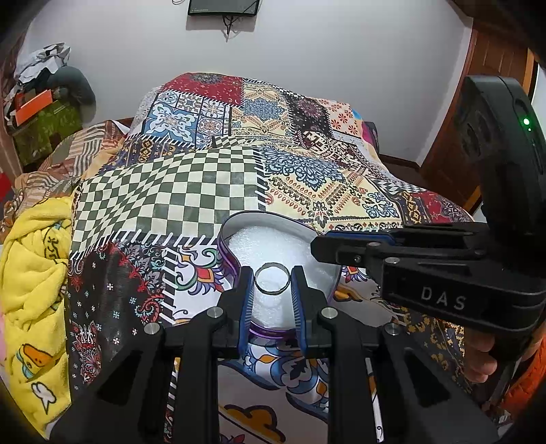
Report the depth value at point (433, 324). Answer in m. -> Looks like 0.155 meters.
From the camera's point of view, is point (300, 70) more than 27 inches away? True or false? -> true
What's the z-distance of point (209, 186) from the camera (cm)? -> It's 20.6 centimeters away.
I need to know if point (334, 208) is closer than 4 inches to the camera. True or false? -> false
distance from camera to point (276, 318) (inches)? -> About 4.9 inches from the camera.
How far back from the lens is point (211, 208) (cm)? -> Around 19.7 centimeters.
